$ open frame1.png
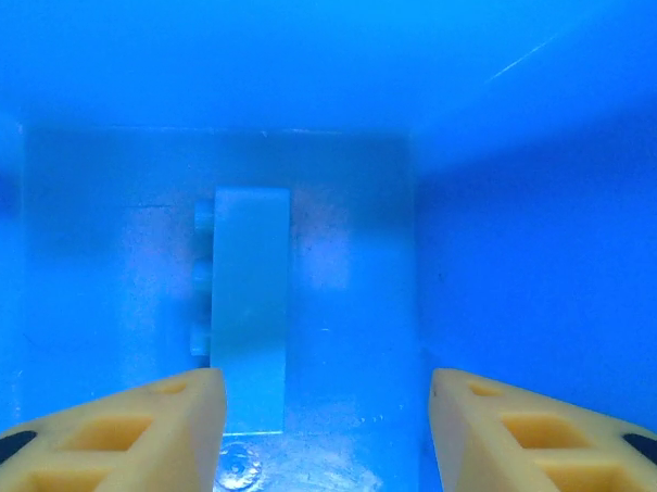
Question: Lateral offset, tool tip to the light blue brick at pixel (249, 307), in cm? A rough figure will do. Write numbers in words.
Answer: Two centimetres to the left.

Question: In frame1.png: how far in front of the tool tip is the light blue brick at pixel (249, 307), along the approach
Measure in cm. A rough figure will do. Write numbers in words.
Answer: Two centimetres.

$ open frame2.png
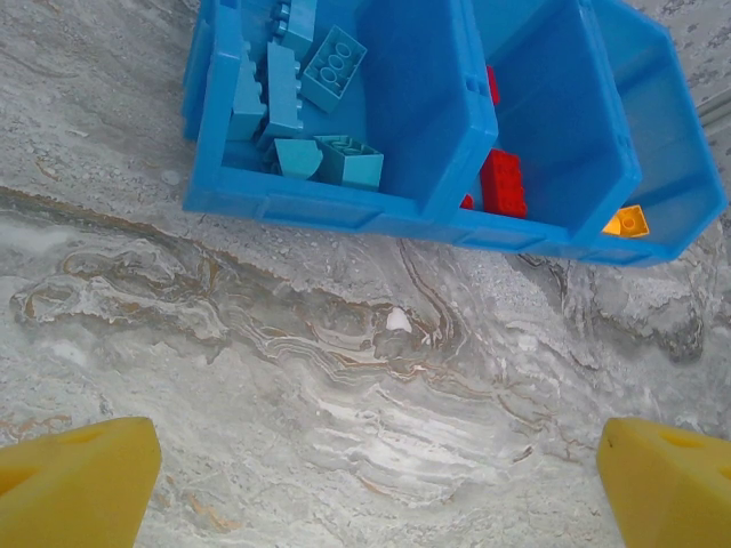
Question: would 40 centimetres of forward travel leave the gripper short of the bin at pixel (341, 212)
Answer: No.

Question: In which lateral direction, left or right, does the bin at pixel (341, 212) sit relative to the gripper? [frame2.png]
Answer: Left.

